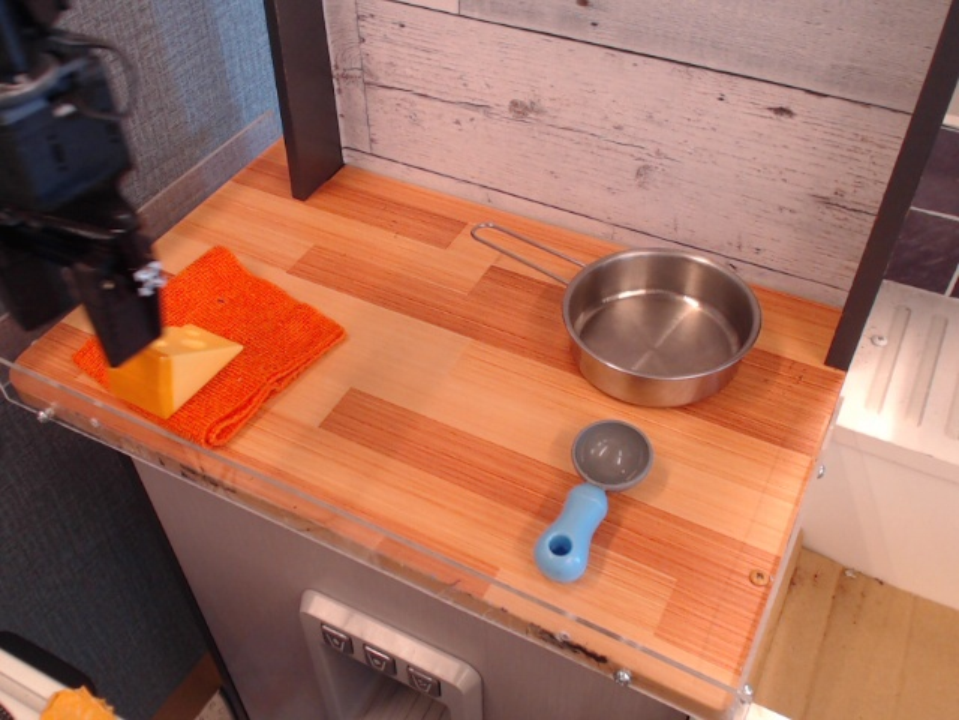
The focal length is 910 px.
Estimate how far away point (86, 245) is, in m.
0.339
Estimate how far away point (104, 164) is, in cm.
34.1
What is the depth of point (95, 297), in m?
0.326
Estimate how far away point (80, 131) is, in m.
0.328
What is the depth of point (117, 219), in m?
0.314
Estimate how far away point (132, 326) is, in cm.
35.2
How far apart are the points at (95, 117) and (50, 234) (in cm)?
4.9
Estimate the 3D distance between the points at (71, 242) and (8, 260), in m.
0.041
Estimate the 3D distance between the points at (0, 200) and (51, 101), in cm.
4.3
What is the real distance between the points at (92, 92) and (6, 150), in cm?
3.8
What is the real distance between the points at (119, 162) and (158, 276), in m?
0.051
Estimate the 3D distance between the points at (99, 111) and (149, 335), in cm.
8.6
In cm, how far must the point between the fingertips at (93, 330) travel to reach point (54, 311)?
2.7
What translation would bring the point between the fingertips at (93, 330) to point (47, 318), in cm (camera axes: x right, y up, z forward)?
-2.4, 0.5, 1.1
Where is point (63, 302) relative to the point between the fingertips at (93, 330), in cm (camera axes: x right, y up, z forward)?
-1.9, 1.3, 1.5
